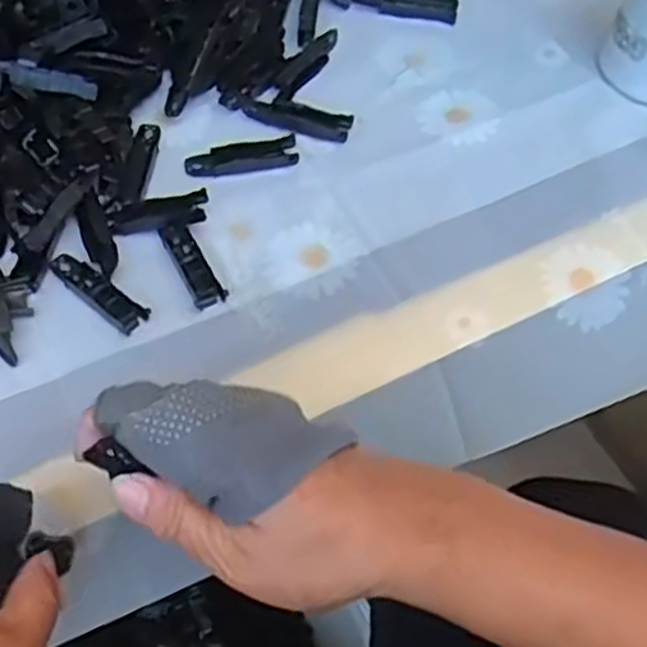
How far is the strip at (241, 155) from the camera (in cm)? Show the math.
Edges: (184, 170), (296, 152)
Physical span: about 6.6 cm
Span in the image = sqrt((296 - 184)^2 + (170 - 152)^2) = 113 px
Focal length: about 840 px
Depth = focal length * physical span / span in the image = 840 * 6.6 / 113 = 49.1 cm
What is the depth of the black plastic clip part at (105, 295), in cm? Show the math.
Edges: (52, 258), (139, 324)
Physical span: about 5.8 cm
Span in the image = sqrt((139 - 52)^2 + (324 - 258)^2) = 109 px
Depth = focal length * physical span / span in the image = 840 * 5.8 / 109 = 44.7 cm
